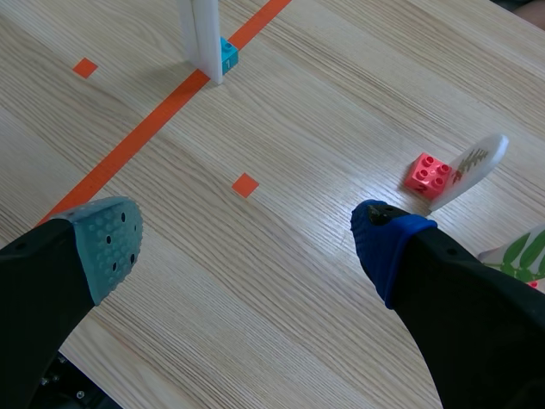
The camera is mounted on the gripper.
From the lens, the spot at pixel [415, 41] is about 0.410 metres away.
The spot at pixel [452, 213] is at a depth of 0.338 metres.
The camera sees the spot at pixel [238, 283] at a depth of 0.305 metres.
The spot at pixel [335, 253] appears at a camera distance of 0.320 metres.
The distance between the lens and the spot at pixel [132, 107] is 0.351 metres.
